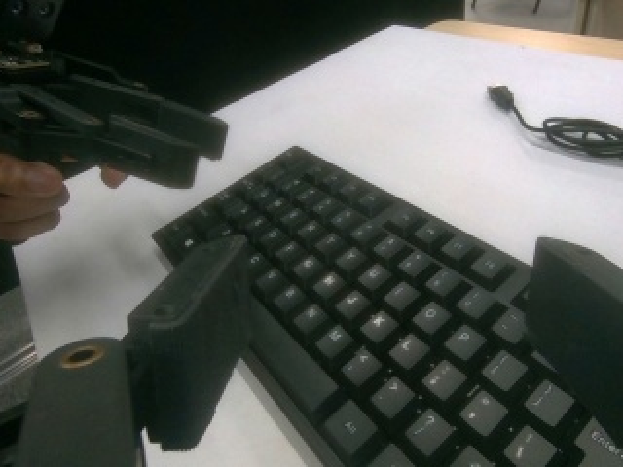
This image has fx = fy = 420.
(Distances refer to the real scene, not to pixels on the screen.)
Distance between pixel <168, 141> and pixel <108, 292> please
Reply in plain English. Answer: The straight-line distance between pixel <168, 141> and pixel <108, 292> is 13.4 cm.
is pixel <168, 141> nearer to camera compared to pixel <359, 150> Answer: Yes
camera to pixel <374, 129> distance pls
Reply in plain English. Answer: The camera depth at pixel <374, 129> is 35.6 cm.
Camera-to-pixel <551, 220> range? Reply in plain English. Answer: From the lens, pixel <551, 220> is about 23.3 cm away.
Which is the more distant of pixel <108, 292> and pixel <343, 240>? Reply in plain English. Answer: Given pixel <108, 292> and pixel <343, 240>, the farther one from the lens is pixel <108, 292>.
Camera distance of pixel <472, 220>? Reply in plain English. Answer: Looking through the camera, pixel <472, 220> is about 24.9 cm away.
